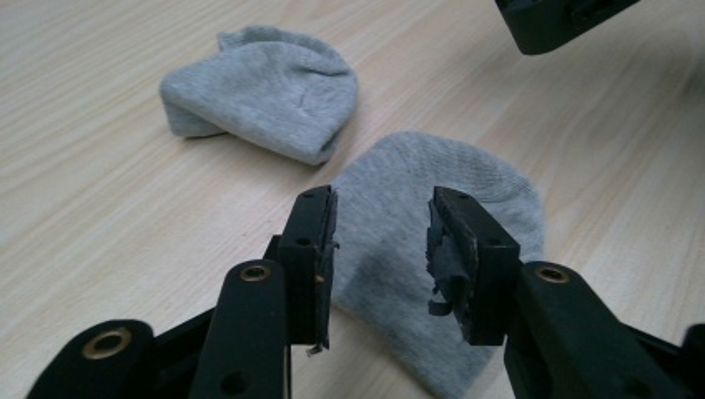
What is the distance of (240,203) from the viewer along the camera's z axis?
15.7 centimetres

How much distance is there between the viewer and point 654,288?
0.443ft

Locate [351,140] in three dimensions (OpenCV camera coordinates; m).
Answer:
(-0.001, -0.029, 0.176)

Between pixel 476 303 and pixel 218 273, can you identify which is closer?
pixel 476 303

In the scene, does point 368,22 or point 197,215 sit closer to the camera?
point 197,215

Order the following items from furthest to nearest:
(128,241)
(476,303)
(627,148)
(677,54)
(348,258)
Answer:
(677,54) → (627,148) → (128,241) → (348,258) → (476,303)

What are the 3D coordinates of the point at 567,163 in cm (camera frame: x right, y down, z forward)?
(10.0, -1.7, 16.6)

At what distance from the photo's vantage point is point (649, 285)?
0.445 ft

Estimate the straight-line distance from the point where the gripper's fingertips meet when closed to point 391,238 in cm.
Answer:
1.7

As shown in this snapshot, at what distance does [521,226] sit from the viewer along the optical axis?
5.03 inches

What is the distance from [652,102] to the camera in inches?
7.36

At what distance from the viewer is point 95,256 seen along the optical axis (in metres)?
0.145

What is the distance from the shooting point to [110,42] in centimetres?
22.2

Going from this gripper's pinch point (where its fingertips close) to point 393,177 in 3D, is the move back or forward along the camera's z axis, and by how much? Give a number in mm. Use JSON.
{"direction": "forward", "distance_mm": 25}

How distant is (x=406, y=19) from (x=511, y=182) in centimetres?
14.8

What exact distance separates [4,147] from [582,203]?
274mm

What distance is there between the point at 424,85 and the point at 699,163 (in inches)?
5.22

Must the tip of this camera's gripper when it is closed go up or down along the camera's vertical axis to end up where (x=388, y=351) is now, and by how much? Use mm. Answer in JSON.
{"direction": "down", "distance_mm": 45}

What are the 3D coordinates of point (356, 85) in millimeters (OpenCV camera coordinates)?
(2, -57, 181)

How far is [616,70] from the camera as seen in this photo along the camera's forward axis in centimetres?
20.1

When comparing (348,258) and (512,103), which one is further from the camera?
(512,103)

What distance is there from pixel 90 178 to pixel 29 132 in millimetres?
52

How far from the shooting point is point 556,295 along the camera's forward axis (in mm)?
63

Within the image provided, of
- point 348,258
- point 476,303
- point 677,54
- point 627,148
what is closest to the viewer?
point 476,303

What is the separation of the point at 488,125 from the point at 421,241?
84mm

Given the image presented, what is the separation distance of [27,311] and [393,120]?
0.560ft

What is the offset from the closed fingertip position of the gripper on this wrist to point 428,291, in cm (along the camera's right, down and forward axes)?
(1.5, 2.3, 0.6)
